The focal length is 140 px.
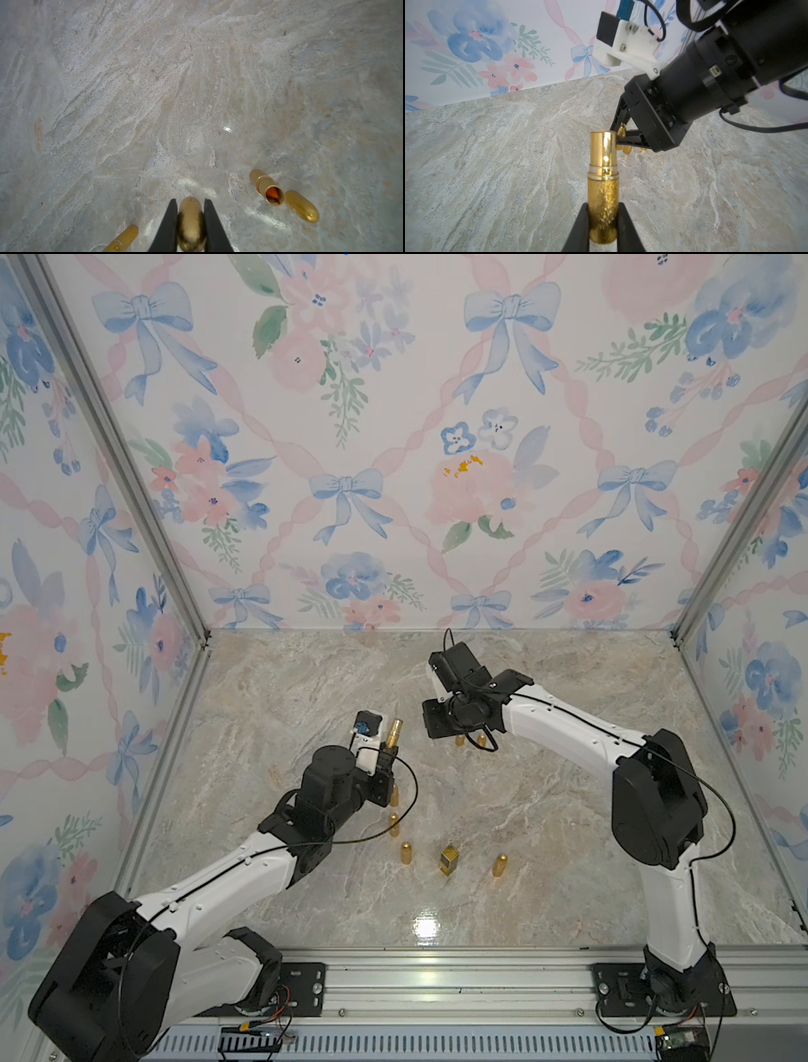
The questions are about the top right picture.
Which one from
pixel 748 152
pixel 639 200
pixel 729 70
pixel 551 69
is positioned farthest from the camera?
pixel 551 69

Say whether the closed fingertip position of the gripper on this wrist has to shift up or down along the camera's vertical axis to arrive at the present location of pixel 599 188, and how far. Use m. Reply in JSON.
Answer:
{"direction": "up", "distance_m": 0.019}

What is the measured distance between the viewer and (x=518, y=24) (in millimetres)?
366

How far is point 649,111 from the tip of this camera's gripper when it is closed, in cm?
8.0

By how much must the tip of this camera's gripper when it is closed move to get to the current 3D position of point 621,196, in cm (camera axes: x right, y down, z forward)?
(3.1, 6.6, 16.3)

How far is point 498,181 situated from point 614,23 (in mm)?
301

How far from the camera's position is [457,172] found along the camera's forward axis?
0.859 ft

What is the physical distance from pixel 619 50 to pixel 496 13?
1.227 feet

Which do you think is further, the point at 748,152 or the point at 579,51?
the point at 579,51

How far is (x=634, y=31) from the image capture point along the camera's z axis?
14.4cm

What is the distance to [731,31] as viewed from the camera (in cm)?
9.5

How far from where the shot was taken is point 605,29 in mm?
148

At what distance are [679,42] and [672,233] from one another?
0.73m

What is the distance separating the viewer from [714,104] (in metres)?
0.11

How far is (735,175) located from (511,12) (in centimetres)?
62.7

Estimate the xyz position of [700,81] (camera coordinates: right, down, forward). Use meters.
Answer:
(0.075, -0.034, 0.109)

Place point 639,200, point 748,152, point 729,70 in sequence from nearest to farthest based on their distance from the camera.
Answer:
point 729,70 → point 639,200 → point 748,152

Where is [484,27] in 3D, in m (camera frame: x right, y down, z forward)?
(-0.287, -0.225, 0.340)

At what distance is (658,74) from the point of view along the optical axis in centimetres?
13.8

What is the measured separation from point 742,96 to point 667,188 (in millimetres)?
215

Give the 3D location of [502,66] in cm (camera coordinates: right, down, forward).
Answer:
(-28.9, -16.4, 40.4)

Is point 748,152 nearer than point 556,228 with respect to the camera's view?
No

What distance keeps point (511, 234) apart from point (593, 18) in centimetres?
52.8

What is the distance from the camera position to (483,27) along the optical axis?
0.34 m

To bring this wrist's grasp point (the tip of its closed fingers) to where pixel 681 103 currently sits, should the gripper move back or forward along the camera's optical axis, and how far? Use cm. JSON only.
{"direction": "forward", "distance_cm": 2.8}

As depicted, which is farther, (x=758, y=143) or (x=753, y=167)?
(x=758, y=143)

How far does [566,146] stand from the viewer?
319 mm
